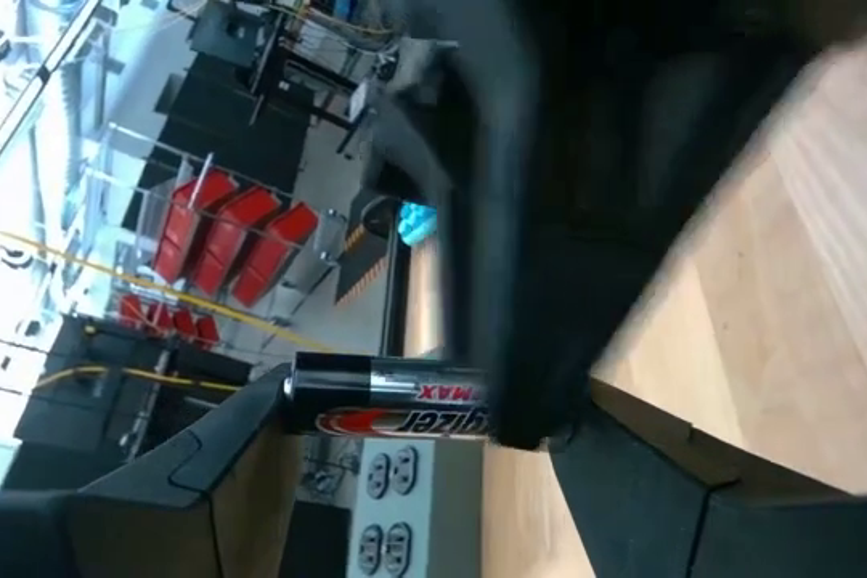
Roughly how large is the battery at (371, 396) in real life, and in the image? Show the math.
Actual size ≈ 3.3 cm
Edges: (284, 391), (483, 403)
Size in the image = √((483 - 284)² + (403 - 391)²) = 199 px
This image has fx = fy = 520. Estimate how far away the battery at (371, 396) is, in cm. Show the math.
Distance from the camera = focal length · actual size / size in the image = 520 · 3.3 / 199 = 8.6 cm
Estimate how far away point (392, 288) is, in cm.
56.3
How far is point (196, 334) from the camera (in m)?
3.85
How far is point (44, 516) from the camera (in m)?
0.04
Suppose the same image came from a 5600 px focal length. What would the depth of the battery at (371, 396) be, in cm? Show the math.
Distance from the camera = focal length · actual size / size in the image = 5600 · 3.3 / 199 = 92.9 cm
